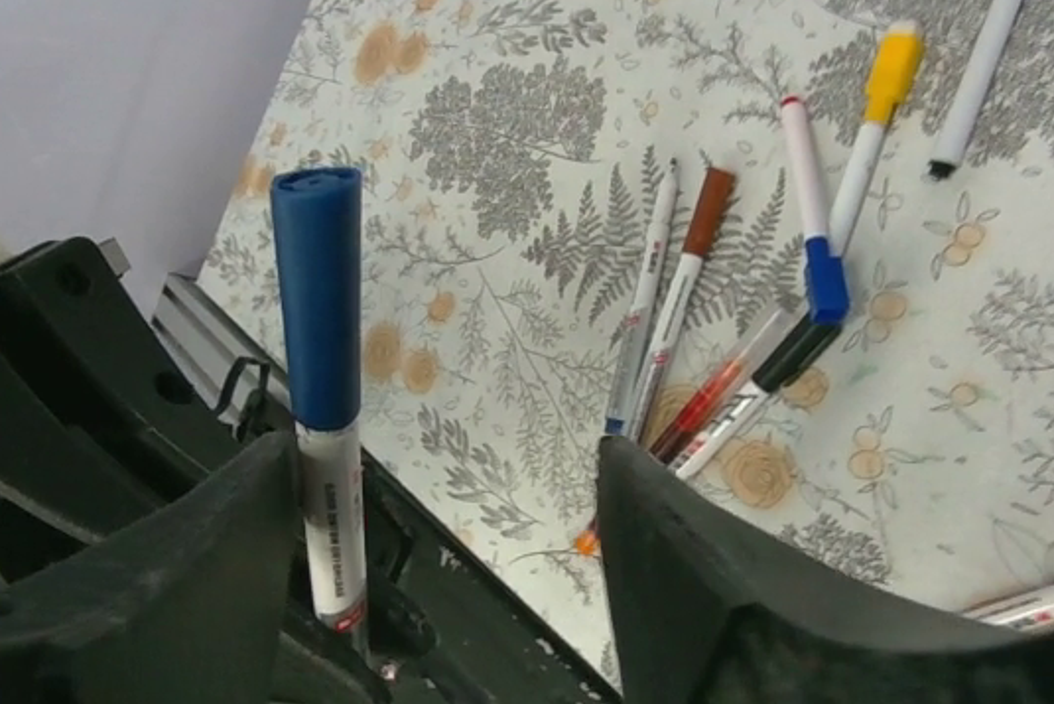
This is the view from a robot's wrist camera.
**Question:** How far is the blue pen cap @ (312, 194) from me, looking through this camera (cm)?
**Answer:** 10.6 cm

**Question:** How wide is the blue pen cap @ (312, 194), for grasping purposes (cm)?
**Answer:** 1.1 cm

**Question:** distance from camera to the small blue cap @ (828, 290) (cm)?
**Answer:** 31.9 cm

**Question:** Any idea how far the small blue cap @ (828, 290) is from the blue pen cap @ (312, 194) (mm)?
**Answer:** 266 mm

